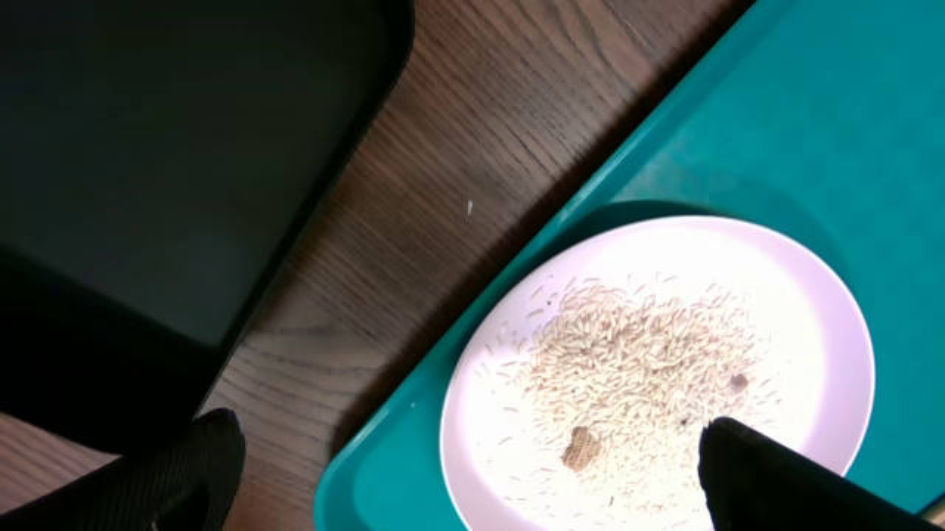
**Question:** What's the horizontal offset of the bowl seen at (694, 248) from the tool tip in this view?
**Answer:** 0.087 m right

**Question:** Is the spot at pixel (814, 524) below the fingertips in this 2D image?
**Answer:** yes

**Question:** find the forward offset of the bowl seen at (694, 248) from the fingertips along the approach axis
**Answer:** ~0.102 m

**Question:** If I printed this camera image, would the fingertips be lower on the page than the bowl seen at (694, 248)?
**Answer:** yes

